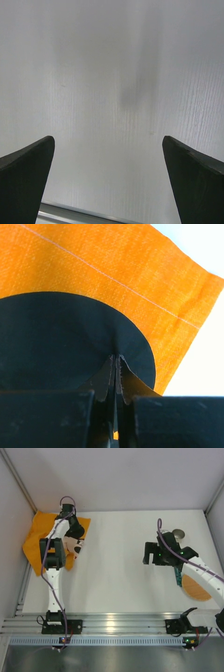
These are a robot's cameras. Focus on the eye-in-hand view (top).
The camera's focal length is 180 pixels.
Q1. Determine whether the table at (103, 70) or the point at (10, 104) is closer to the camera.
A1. Closer: the table at (103, 70)

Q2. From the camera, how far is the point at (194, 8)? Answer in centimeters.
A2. The depth is 23.8 centimeters.

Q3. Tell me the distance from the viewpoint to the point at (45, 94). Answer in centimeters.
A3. Its depth is about 31.5 centimeters.

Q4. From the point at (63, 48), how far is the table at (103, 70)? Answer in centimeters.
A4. Best guess: 7.4 centimeters.

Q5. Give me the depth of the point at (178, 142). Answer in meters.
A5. About 0.125 meters.

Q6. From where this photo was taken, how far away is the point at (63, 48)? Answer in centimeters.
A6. Roughly 29.0 centimeters from the viewpoint.

